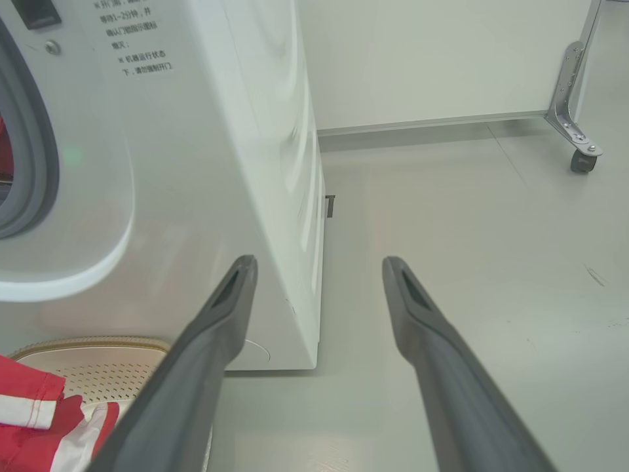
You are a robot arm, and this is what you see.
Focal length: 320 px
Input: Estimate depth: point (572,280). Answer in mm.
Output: 514 mm
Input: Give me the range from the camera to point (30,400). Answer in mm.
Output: 249 mm
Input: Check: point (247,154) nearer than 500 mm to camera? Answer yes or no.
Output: yes
